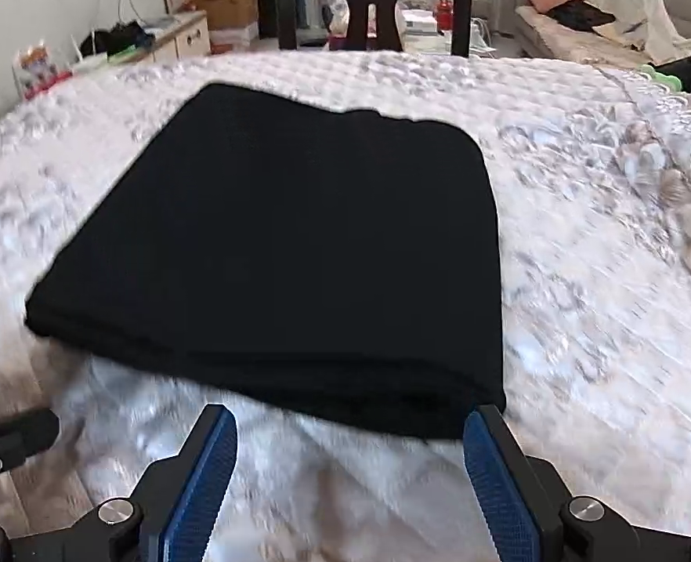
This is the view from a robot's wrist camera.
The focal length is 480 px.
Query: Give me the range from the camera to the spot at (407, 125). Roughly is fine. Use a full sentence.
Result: From the viewpoint of this photo, the spot at (407, 125) is 30cm away.
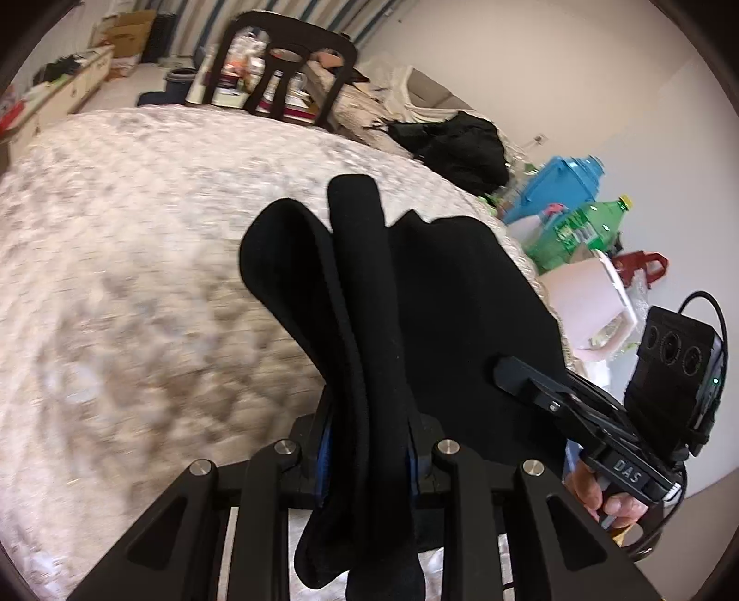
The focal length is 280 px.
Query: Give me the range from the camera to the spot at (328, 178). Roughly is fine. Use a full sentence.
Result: From the viewpoint of this photo, the spot at (328, 178) is 35cm away.
